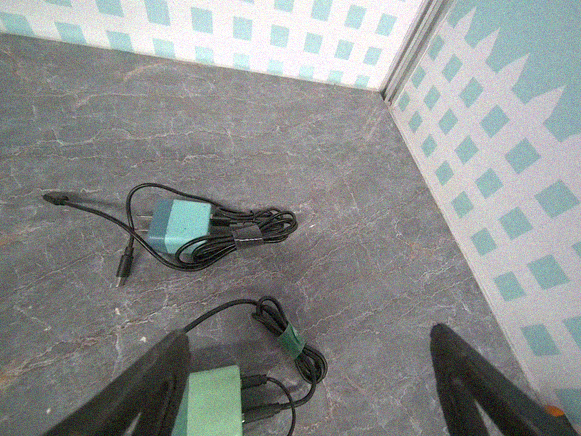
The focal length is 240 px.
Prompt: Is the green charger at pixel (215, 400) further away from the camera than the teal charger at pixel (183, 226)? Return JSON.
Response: {"result": false}

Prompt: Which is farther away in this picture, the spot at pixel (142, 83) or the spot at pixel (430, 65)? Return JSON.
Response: {"result": "spot at pixel (430, 65)"}

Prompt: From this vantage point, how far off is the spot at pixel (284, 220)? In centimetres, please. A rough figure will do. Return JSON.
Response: {"result_cm": 25}

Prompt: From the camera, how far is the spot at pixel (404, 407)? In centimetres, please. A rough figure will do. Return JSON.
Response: {"result_cm": 21}

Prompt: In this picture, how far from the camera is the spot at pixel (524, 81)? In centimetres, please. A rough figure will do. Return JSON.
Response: {"result_cm": 26}

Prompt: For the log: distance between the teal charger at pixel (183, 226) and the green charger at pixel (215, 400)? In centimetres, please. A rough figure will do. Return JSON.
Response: {"result_cm": 13}

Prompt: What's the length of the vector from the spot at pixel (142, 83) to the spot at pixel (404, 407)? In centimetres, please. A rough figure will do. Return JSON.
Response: {"result_cm": 46}

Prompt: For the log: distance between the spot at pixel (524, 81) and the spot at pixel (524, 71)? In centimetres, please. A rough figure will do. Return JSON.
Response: {"result_cm": 1}

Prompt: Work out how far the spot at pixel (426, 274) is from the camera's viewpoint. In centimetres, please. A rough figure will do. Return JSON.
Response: {"result_cm": 28}

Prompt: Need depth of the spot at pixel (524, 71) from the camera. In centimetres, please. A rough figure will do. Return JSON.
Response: {"result_cm": 26}

